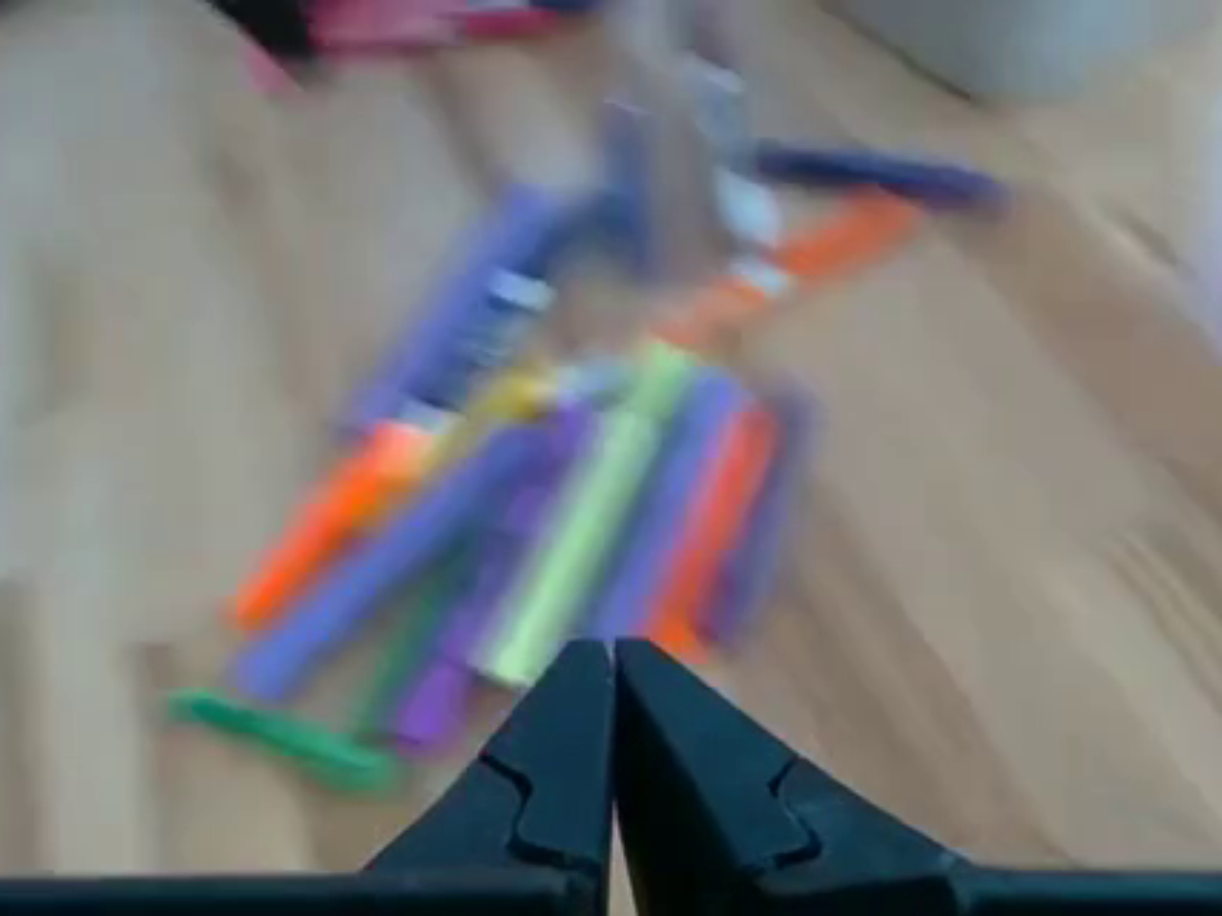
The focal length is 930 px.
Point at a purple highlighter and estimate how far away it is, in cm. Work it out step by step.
Location: (427, 528)
Edges: (245, 691), (531, 427)
Apparent size = √((531 - 245)² + (691 - 427)²) = 389 px
Actual size ≈ 12.2 cm
Distance from the camera = focal length · actual size / apparent size = 930 · 12.2 / 389 = 29.2 cm
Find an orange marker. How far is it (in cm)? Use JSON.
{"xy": [745, 456], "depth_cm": 28.1}
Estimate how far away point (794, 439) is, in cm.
28.7
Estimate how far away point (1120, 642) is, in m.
0.236
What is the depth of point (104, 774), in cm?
30.3
